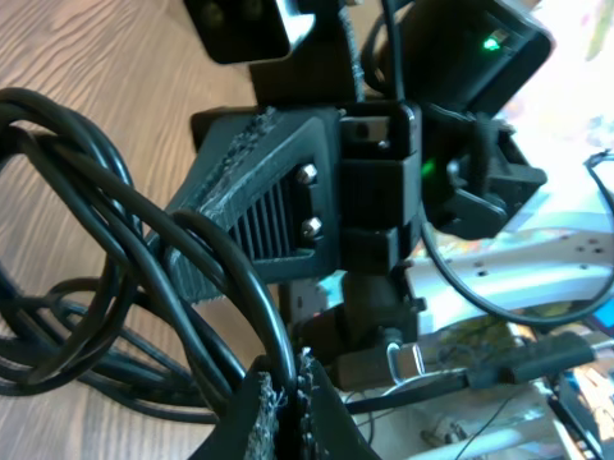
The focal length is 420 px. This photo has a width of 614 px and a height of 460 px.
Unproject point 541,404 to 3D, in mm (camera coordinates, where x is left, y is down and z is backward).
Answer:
(-705, 525, -1258)

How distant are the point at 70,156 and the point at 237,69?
30.70 inches

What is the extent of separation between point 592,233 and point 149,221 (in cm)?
37.7

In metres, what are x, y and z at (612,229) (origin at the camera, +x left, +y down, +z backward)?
(-0.240, -0.001, -0.331)

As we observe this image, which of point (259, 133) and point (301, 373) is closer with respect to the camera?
point (301, 373)

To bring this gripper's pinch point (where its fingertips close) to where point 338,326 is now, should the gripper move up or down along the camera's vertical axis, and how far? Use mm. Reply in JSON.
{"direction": "down", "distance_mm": 65}

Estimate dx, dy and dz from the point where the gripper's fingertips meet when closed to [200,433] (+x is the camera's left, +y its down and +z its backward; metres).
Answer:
(0.090, 0.145, -0.265)

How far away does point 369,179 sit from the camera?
0.542ft

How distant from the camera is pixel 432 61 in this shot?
0.680 ft

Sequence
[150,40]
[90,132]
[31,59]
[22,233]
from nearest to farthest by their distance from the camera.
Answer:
[90,132] → [22,233] → [31,59] → [150,40]

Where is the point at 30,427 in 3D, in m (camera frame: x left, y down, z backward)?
(0.187, 0.133, -0.271)

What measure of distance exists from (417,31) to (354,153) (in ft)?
0.269

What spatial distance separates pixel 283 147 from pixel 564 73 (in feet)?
3.251

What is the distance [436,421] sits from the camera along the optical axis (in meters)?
2.204

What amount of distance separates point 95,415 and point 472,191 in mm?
310

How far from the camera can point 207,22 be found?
15.6 centimetres

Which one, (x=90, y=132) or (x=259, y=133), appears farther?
(x=259, y=133)

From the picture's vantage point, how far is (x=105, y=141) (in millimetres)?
111

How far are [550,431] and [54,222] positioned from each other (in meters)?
1.422

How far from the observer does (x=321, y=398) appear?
0.072 metres

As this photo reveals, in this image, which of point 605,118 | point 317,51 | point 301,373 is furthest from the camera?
point 605,118

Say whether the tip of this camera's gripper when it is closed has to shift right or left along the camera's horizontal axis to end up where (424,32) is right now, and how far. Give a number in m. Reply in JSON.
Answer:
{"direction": "right", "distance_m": 0.060}

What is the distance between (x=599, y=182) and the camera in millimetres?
302

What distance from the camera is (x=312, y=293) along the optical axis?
55.6 centimetres

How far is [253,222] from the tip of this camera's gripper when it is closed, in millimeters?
60

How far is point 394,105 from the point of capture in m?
0.160

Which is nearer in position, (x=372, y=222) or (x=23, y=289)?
(x=372, y=222)
